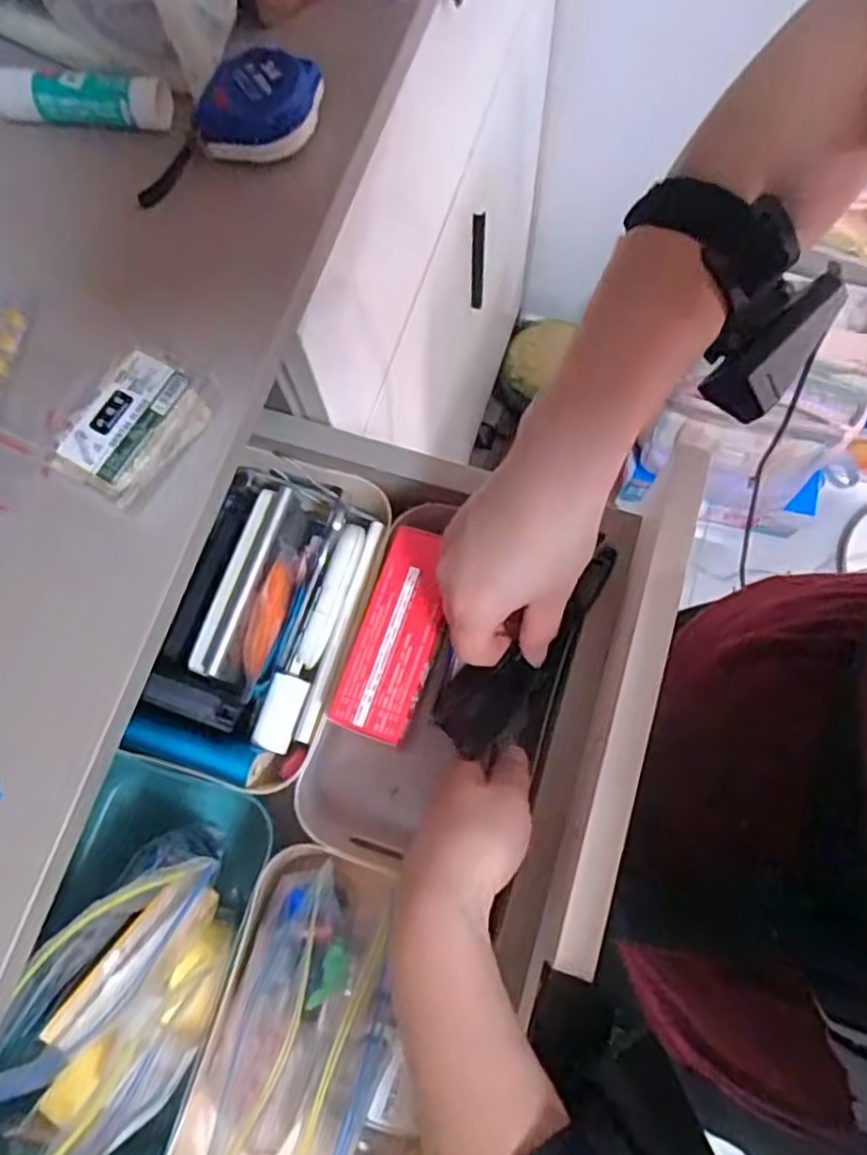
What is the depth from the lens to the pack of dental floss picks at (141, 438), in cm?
34.5
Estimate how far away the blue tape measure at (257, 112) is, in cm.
38.6
